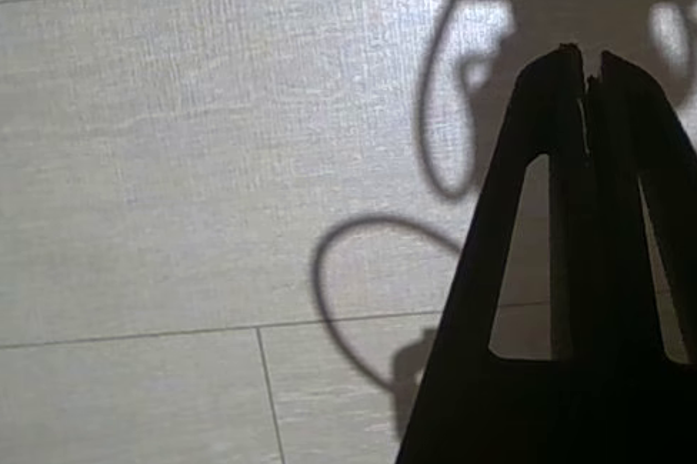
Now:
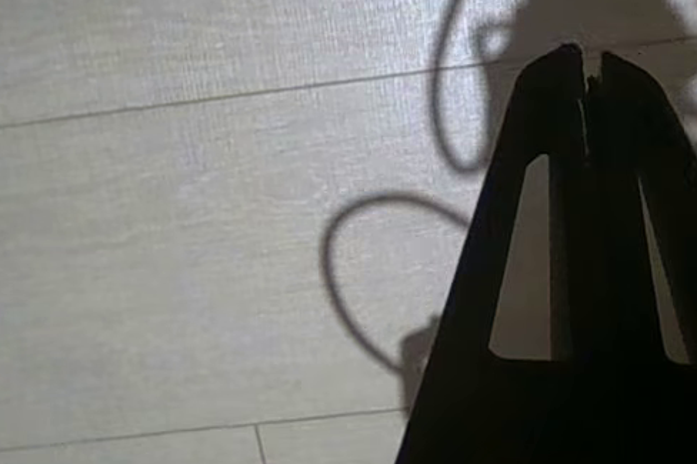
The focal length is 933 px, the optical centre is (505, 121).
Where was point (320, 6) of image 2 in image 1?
out of view
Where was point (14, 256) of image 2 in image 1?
[11, 142]
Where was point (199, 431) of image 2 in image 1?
[198, 334]
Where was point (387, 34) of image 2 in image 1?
out of view
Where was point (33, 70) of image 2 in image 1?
out of view
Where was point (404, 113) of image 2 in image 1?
out of view
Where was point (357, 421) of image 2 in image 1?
[363, 327]
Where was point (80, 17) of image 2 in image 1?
out of view
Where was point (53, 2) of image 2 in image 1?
out of view
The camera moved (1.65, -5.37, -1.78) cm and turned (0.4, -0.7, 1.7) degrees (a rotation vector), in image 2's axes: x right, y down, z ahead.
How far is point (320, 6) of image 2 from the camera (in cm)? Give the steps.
In image 1: out of view, so can't triangulate
Depth ≈ 48.4 cm
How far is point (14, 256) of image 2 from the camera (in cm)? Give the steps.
In image 1: (11, 142)
Lens distortion: small
Corrected for the turn = (11, 142) rotated by (-0.4, 0.7, -1.7) degrees = (26, 163)
Disparity in y = 163 − 256 = -93 px
Pixels from centre = 163 − 121 = 42 px
Depth = (focal length × move down − pixels from centre × move ahead) ÷ disparity = (933 × (-5.37) − 42 × (-1.78)) ÷ (-93) = (-5010.21 − (-74.76)) ÷ (-93) = -4935.45 ÷ (-93) = 53.1 cm
